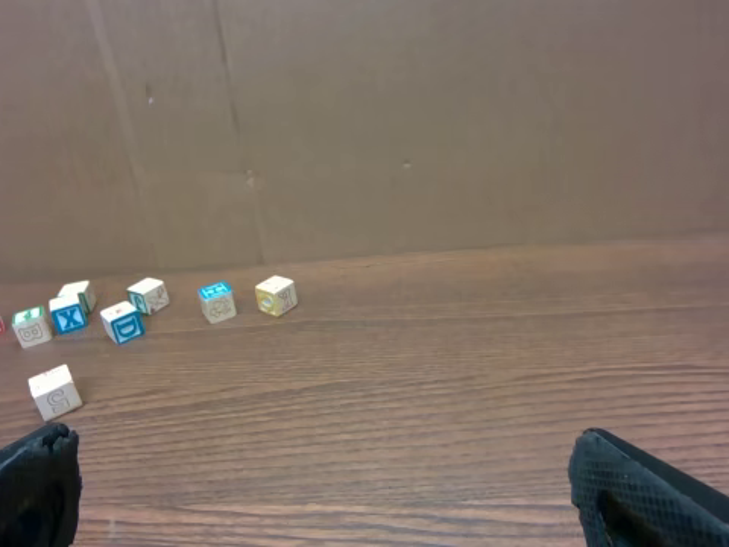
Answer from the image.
**Question:** Which one is less deep in the scene, the point at [210, 420] or the point at [217, 163]?
**Answer:** the point at [210, 420]

**Question:** how far away is the point at [32, 512] from the camera in this shot
**Answer:** around 3.0 inches

**Question:** Which one is farther, camera-wise: the point at [252, 280] or the point at [482, 524]?
**Answer:** the point at [252, 280]

**Question:** Measure the straight-line distance from the point at [32, 512] to the brown cardboard wall located at [462, 122].
**Answer:** around 21.9 inches

